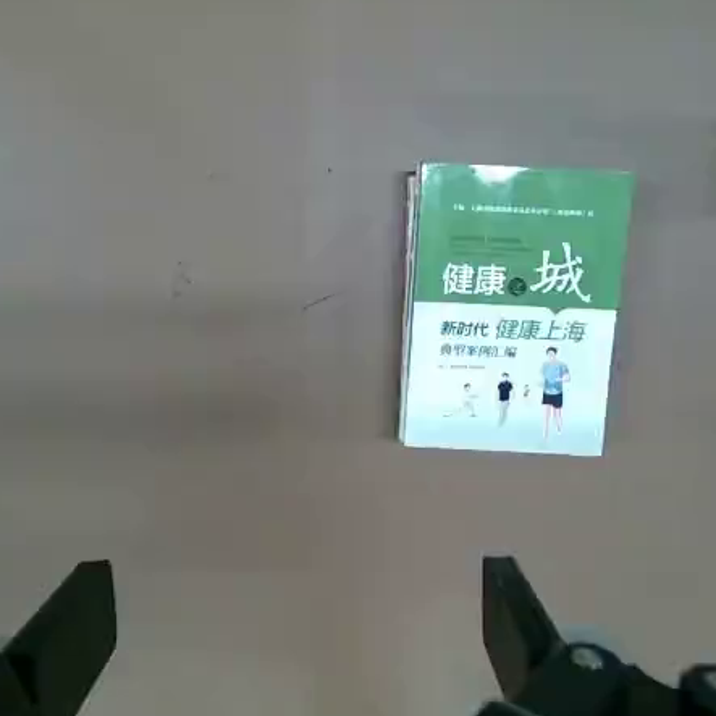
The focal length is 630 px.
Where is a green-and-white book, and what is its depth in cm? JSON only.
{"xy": [513, 309], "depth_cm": 52.4}
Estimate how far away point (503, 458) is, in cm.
58.7
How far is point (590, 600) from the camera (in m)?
0.61
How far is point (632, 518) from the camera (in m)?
0.60
